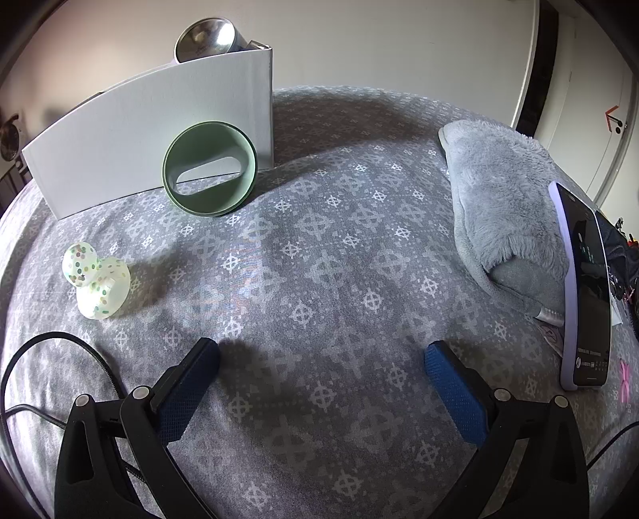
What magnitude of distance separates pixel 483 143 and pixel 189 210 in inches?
9.29

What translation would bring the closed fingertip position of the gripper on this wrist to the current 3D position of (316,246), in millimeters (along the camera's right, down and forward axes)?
(-3, -51, 13)

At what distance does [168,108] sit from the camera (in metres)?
0.13

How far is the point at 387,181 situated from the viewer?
0.18 m

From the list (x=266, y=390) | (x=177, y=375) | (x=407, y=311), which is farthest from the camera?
(x=407, y=311)

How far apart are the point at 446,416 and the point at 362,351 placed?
5.1 cm

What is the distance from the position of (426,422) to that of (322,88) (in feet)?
1.69

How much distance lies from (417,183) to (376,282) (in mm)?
115

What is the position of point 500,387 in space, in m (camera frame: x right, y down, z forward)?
(0.094, 0.059, 0.091)

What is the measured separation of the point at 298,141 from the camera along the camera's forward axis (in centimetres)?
22.9

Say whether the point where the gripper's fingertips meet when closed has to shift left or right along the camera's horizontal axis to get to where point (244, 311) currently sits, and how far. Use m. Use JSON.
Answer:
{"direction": "left", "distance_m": 0.038}

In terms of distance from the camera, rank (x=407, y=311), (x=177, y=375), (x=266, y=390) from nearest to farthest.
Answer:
(x=177, y=375), (x=266, y=390), (x=407, y=311)

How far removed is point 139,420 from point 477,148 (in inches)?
10.06

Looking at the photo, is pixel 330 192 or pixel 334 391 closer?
pixel 334 391

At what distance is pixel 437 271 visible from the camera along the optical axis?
0.441ft

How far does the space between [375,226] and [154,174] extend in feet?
0.64

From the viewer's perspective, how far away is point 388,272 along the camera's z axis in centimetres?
13.3

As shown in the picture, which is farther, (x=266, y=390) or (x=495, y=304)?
(x=495, y=304)

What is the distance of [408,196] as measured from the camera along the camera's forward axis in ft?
0.58

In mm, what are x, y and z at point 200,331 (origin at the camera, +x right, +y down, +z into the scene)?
(-58, 29, 108)

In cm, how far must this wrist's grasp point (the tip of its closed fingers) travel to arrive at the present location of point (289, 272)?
4.0

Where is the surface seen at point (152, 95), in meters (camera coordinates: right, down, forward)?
(-0.125, -0.133, 0.116)

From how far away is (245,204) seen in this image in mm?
167

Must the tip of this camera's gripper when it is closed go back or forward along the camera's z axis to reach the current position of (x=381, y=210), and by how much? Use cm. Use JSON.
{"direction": "forward", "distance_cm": 3.5}

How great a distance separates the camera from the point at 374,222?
0.16m

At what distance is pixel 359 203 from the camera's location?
168 millimetres

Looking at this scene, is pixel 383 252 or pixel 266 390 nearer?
pixel 266 390
